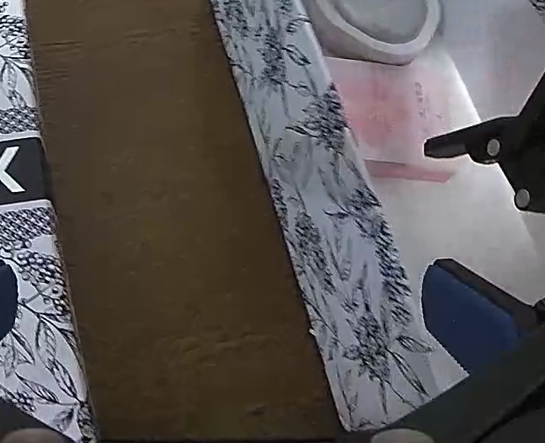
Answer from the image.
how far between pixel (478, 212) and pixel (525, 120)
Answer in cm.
approx 13.8 centimetres
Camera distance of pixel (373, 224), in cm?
Pixel (373, 224) sits about 22.8 centimetres away.
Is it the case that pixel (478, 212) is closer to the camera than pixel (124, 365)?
no
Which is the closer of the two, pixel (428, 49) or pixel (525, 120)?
Closer: pixel (525, 120)
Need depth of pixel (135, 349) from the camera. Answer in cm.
Estimated at 28.4 centimetres.
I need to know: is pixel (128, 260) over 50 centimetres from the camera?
no
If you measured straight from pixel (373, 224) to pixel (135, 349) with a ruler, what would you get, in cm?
The distance is about 12.8 centimetres.
